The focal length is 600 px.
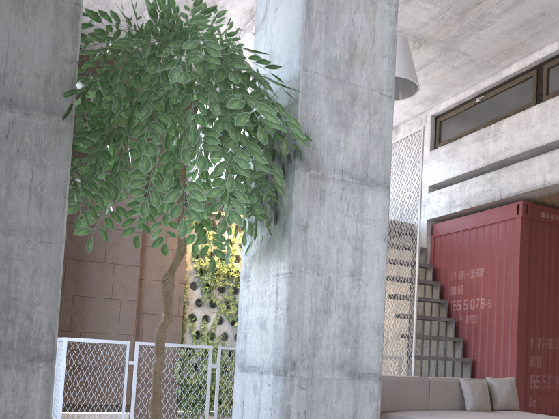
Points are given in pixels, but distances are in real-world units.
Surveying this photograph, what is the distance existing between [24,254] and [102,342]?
5.08m

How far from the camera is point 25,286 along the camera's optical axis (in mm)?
1729

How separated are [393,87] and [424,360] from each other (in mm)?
7570

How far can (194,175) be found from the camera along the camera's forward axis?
2655 mm

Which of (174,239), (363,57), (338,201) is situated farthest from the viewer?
(174,239)

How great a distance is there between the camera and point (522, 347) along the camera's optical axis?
304 inches

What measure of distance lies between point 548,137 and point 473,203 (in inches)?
57.1

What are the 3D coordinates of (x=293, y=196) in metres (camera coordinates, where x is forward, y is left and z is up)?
(2.16, -0.05, 0.04)

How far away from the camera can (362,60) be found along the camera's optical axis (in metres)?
2.38

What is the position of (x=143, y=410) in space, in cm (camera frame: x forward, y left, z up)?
(851, 201, -293)

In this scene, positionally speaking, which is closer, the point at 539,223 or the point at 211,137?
the point at 211,137

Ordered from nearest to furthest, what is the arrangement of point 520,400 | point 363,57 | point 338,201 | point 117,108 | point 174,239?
point 117,108
point 338,201
point 363,57
point 520,400
point 174,239

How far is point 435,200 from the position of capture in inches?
382

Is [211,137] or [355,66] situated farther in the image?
[355,66]

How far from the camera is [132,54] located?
2092 millimetres

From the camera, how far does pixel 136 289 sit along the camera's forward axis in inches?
343

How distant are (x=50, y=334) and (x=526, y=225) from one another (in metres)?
7.55

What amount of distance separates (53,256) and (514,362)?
7.25 m

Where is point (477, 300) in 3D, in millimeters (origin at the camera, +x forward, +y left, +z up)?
(8549, -2884, -1307)

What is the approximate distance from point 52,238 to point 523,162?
24.6 feet

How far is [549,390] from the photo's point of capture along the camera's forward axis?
7.83 m

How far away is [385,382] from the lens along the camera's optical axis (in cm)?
553

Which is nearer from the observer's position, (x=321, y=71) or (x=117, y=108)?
(x=117, y=108)
